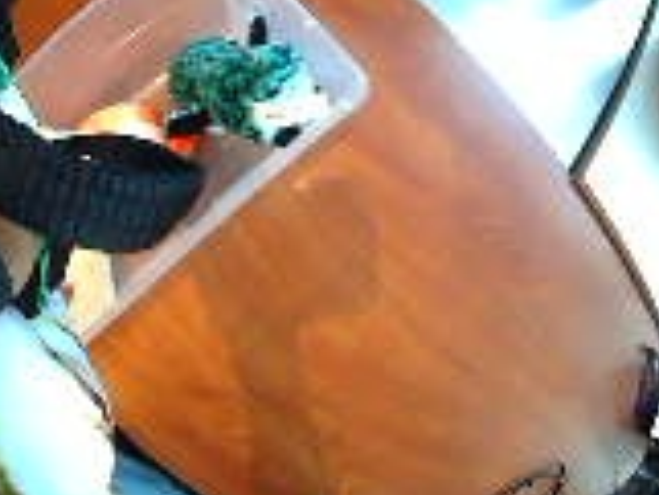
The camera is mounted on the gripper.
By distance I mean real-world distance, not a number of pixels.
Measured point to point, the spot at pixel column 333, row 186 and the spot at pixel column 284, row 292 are 114 millimeters apart.
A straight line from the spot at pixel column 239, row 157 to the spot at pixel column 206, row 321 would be 165 millimeters long.
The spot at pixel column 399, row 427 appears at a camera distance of 334 millimeters.
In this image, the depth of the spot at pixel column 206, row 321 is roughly 303 millimeters.
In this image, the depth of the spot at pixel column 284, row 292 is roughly 306 millimeters.
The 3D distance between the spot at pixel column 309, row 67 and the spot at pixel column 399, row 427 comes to 379 millimeters.
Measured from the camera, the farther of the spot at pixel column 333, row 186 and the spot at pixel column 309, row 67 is the spot at pixel column 333, row 186.
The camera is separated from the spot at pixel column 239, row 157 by 289 millimeters.
